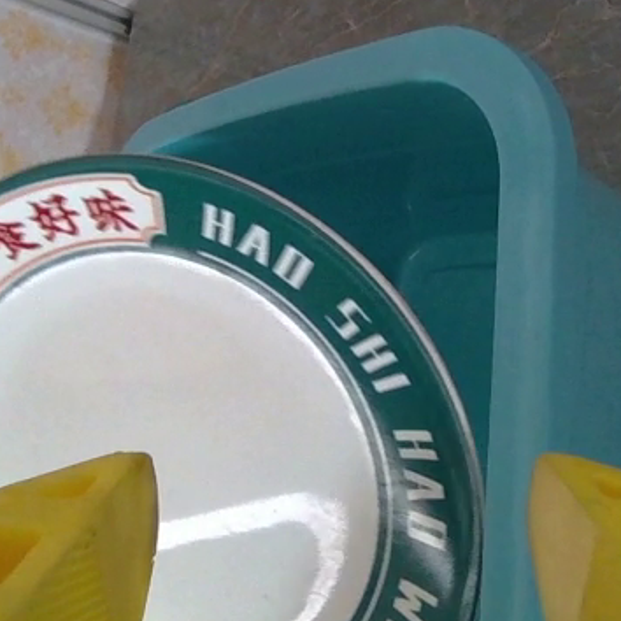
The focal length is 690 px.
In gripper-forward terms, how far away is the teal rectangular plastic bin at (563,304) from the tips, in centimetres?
I'd say 5.8 centimetres.
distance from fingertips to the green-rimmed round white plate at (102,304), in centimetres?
The green-rimmed round white plate at (102,304) is 10.9 centimetres away.
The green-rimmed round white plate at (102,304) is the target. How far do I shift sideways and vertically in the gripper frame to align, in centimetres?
The alignment correction needed for the green-rimmed round white plate at (102,304) in the end effector's frame is 6.4 centimetres left and 2.5 centimetres down.
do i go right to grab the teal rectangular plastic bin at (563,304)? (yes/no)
Yes.
